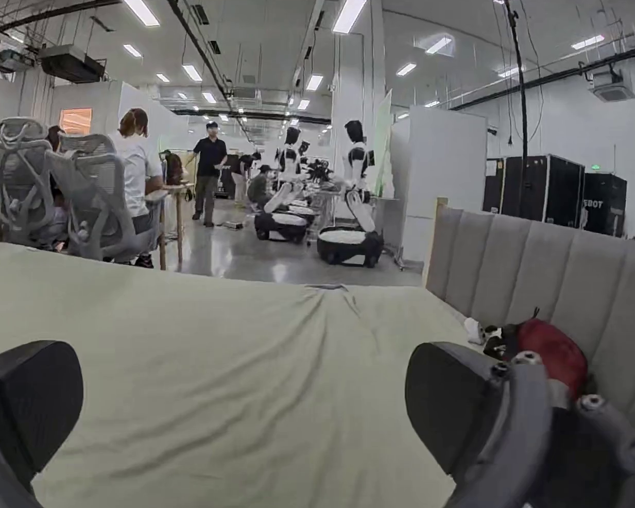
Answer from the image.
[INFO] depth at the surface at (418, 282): 2.85 m
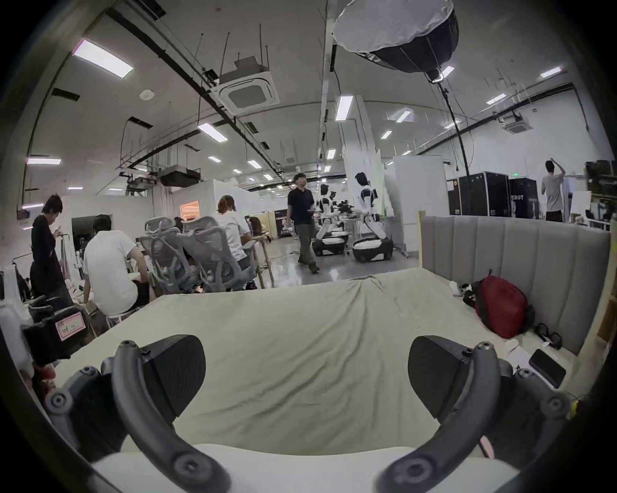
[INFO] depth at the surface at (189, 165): 5.90 m
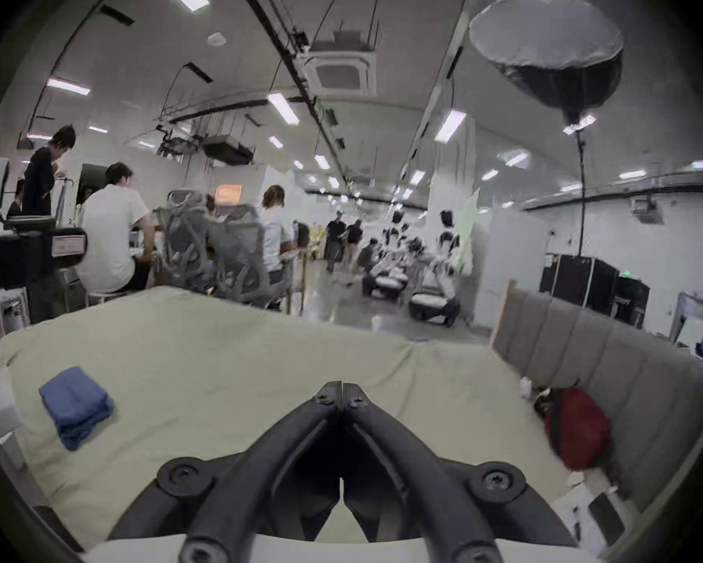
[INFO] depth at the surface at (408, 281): 4.10 m
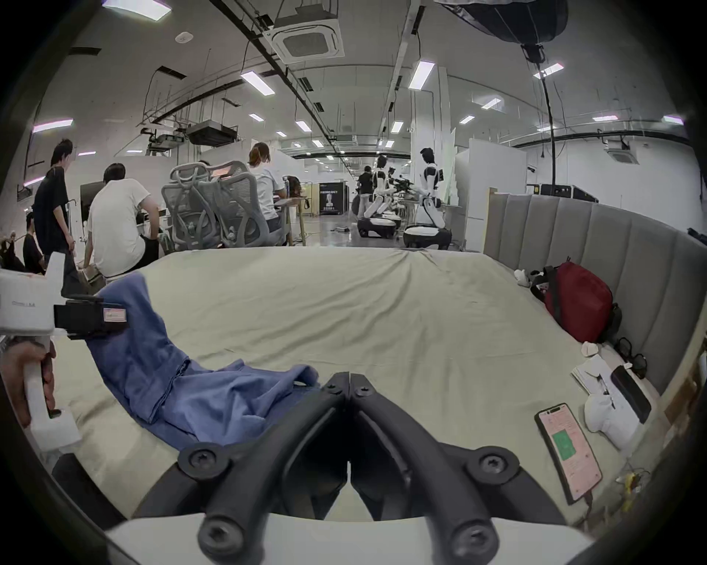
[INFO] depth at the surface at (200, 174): 1.28 m
